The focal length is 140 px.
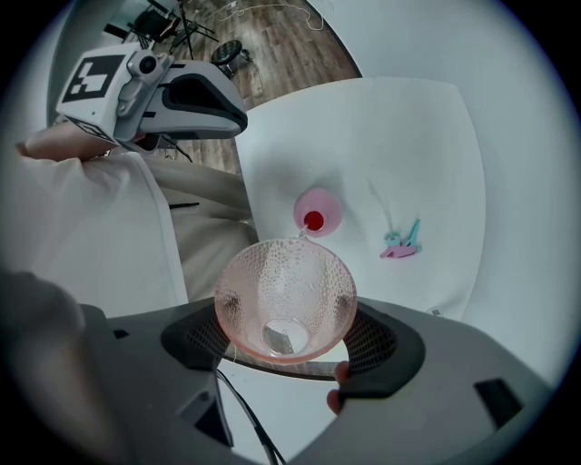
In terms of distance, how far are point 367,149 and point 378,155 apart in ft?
0.08

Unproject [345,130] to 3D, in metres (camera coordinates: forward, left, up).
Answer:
(0.226, -0.114, 0.200)

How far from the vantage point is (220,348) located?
6.3 centimetres

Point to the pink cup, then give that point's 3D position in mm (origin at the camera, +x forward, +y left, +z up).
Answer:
[281,281], at (78, 4, -30)

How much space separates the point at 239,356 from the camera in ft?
3.72

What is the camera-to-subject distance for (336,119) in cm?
22.4

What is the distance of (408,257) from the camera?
0.801ft

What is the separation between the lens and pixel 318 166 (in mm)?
258

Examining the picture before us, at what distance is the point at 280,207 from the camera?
0.30 m

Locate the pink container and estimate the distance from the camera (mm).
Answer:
(316,212), 134 mm

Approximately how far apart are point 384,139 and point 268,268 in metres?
0.31

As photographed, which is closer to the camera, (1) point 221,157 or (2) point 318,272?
(2) point 318,272

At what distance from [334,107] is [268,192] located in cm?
23.1

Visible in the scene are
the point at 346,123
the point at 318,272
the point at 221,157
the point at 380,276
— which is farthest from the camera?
the point at 221,157

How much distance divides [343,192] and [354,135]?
11.9 cm

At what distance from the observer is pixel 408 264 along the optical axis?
24.7 cm

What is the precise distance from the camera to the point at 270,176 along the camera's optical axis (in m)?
0.29

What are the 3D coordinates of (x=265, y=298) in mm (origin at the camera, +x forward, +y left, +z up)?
(77, 13, -40)
